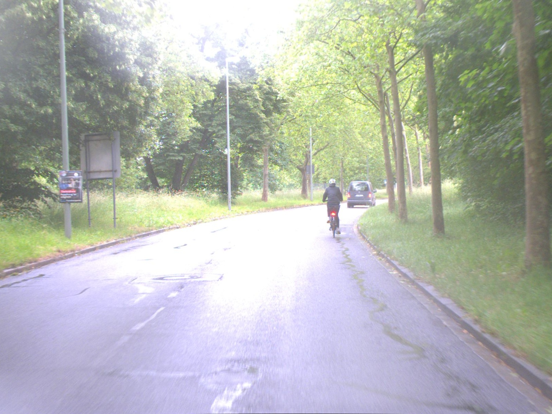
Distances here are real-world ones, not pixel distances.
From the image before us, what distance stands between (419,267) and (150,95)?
20.1 m

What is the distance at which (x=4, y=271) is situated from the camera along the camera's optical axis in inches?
828

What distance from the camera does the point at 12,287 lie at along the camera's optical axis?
1956cm

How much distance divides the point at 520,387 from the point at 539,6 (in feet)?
26.4

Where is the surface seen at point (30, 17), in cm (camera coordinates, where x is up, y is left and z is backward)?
(561, 735, -3540)

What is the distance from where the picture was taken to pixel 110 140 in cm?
3862

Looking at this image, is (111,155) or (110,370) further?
(111,155)

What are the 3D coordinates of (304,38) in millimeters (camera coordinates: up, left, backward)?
(6477, -1111, -45653)

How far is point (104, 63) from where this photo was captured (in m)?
40.2

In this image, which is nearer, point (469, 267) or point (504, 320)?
point (504, 320)

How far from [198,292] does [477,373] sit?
323 inches

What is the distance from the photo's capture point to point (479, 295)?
13943mm

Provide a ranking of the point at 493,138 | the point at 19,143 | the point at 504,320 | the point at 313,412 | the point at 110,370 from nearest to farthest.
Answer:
the point at 313,412
the point at 110,370
the point at 504,320
the point at 493,138
the point at 19,143

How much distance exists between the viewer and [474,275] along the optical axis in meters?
17.5

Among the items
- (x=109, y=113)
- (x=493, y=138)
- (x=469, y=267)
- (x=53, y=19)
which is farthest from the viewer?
(x=109, y=113)

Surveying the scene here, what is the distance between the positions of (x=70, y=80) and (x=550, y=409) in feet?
98.1

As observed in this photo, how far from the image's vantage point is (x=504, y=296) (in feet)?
45.6

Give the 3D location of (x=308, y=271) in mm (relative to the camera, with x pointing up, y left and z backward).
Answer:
(-1167, -589, -21455)

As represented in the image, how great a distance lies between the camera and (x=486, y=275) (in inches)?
697

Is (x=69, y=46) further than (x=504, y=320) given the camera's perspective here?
Yes

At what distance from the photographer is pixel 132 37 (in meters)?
37.1

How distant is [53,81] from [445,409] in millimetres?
29565

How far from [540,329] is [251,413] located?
3883mm
